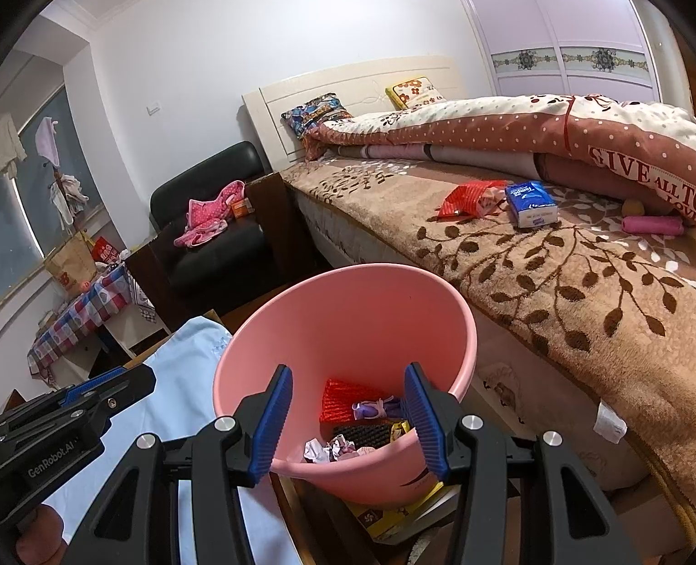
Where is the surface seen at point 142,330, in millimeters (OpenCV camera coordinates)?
(-1207, 261, 1304)

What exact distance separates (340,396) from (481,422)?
318mm

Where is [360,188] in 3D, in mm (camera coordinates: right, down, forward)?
(31, -236, 675)

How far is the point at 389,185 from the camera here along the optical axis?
0.603 m

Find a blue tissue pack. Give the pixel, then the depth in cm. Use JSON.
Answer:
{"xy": [533, 205], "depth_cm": 27.0}

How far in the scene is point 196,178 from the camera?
151.7 cm

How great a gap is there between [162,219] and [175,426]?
173.3 cm

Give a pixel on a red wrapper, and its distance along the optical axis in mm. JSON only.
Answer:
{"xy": [467, 198], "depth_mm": 341}

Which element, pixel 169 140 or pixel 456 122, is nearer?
pixel 456 122

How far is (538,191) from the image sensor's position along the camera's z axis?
0.284 meters

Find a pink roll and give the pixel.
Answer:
(651,226)

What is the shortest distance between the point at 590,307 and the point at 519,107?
349 mm

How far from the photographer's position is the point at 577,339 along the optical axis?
17.2cm

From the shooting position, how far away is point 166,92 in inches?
51.48

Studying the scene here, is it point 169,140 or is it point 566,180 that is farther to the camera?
point 169,140

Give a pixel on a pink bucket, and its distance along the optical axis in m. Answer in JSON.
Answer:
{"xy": [353, 310], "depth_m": 0.318}

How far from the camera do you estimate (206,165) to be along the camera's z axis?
1.546 metres

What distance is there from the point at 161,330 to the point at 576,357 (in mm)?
1793

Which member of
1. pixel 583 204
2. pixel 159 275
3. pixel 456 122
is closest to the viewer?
pixel 583 204

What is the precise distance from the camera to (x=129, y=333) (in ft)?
4.198

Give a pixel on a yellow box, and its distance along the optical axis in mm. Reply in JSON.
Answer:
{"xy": [398, 515], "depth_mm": 258}

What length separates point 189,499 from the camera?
0.500ft
